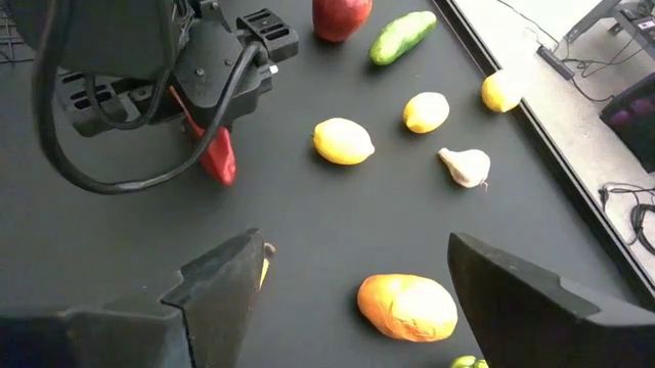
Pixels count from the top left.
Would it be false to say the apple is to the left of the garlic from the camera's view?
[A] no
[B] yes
[A]
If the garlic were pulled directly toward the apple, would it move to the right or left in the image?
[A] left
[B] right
[A]
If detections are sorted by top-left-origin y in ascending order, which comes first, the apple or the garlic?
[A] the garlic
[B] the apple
[B]
